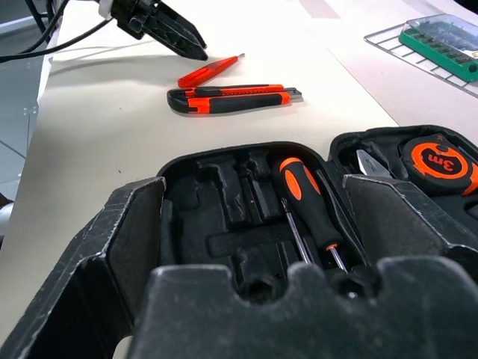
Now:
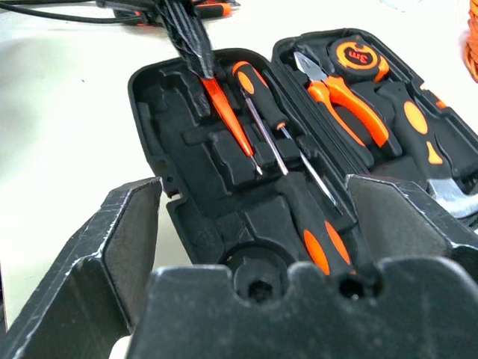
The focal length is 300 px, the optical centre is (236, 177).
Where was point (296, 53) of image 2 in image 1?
[359, 151]
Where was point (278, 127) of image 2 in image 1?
[328, 248]
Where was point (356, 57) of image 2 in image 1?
[438, 162]
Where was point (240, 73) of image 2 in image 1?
[287, 172]
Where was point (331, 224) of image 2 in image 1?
out of view
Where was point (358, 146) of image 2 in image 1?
hidden
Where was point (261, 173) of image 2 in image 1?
hidden
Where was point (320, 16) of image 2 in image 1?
[392, 108]
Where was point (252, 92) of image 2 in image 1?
[298, 197]
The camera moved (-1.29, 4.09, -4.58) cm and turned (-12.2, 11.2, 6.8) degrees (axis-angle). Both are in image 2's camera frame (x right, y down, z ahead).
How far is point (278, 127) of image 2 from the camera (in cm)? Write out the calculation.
In image 1: (328, 248)
Lens distortion: small
Corrected for the turn = (328, 248) rotated by (12.2, -11.2, -6.8) degrees = (269, 174)
Shift in y = 174 - 127 = 47 px
Pixels from centre = 174 - 177 = -3 px
Depth = (focal length * move down - pixels from centre * move ahead) / shift = (300 * 4.09 - (-3) * (-4.58)) / 47 = (1227 - 13.74) / 47 = 1213.26 / 47 = 25.8 cm
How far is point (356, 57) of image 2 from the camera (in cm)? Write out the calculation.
In image 1: (438, 162)
Lens distortion: small
Corrected for the turn = (438, 162) rotated by (12.2, -11.2, -6.8) degrees = (361, 82)
Shift in y = 82 - 57 = 25 px
Pixels from centre = 82 - 177 = -95 px
Depth = (focal length * move down - pixels from centre * move ahead) / shift = (300 * 4.09 - (-95) * (-4.58)) / 25 = (1227 - 435.1) / 25 = 791.9 / 25 = 31.7 cm
